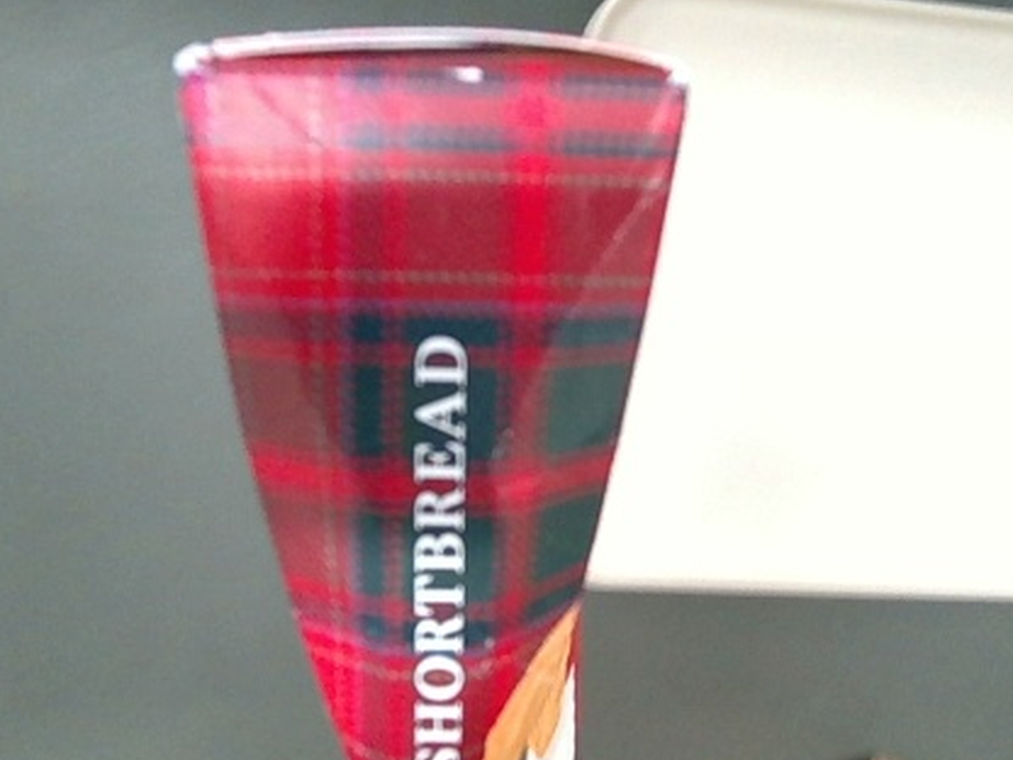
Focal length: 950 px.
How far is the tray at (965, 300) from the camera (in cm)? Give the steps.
Physical size ≈ 27.4 cm
Opposite edges: (936, 596), (952, 6)
Size in the image = sqrt((952 - 936)^2 + (596 - 6)^2) = 590 px
Distance = focal length * physical size / size in the image = 950 * 27.4 / 590 = 44.1 cm
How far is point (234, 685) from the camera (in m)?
0.457
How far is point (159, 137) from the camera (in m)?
0.382
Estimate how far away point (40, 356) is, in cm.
40.2
